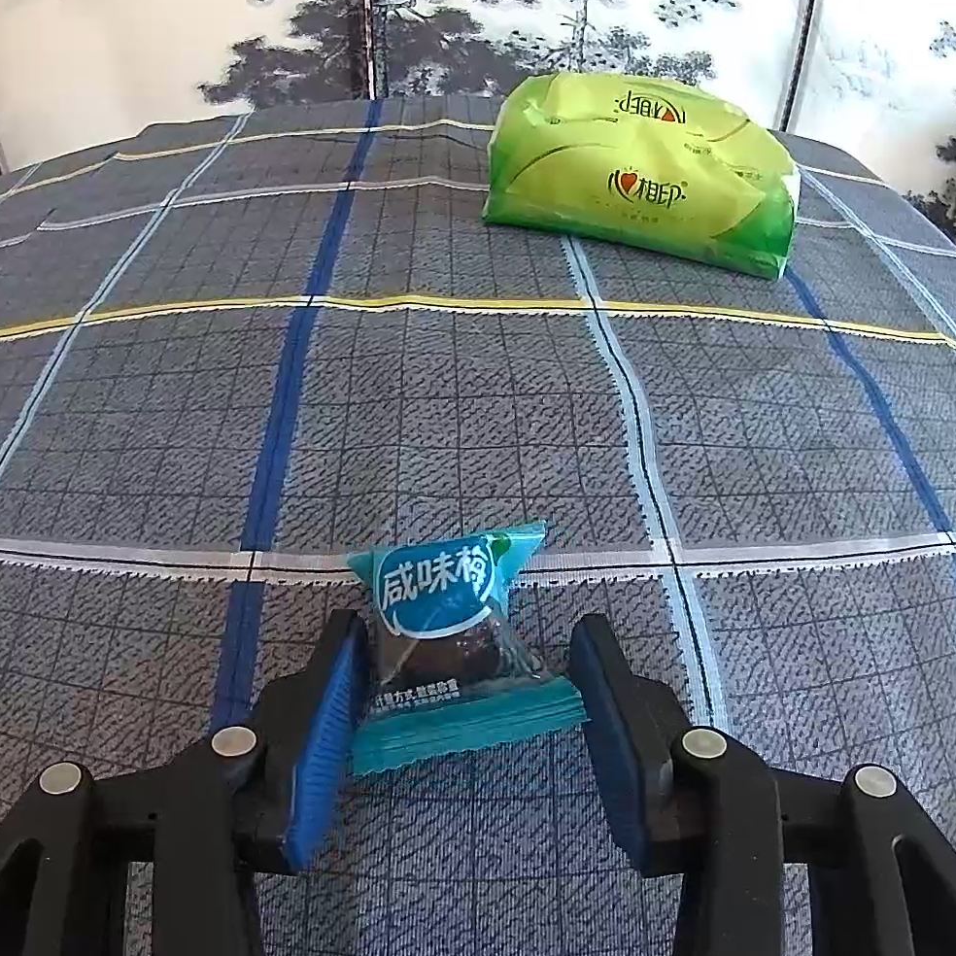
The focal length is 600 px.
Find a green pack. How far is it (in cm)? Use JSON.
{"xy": [659, 164], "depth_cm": 20.9}
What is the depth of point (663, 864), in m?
0.060
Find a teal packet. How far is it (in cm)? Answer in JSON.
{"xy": [454, 677], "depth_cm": 10.0}
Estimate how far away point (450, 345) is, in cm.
19.2
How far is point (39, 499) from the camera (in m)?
0.150
